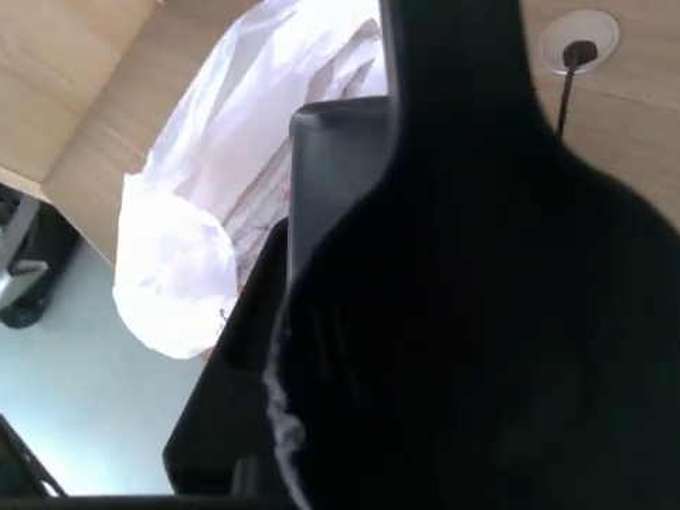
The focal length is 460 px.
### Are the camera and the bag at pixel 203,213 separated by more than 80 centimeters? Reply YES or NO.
NO

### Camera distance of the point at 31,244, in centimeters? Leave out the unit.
161.9

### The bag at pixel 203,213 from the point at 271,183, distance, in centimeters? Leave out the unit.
10.4

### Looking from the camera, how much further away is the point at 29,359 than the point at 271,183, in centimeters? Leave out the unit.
123.6

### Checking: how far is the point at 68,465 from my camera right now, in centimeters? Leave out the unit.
144.7

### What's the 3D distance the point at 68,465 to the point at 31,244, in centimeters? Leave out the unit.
76.2

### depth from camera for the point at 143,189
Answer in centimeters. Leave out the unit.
38.9

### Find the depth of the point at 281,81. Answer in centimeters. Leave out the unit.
44.7

